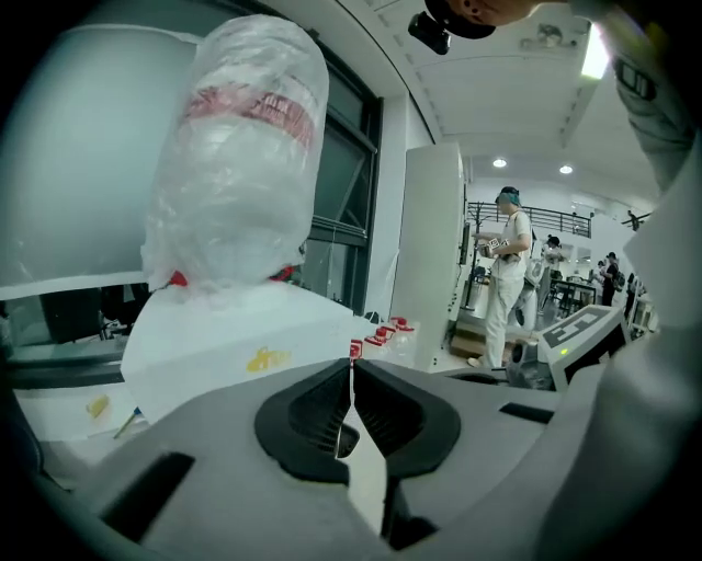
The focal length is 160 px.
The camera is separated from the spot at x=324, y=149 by 1.00 metres.
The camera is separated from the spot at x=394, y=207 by 1.21 metres.
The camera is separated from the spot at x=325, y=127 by 0.92 metres.
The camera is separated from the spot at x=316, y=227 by 0.96 metres.
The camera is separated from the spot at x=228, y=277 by 0.18 metres.
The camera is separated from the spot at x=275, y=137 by 0.15 metres.
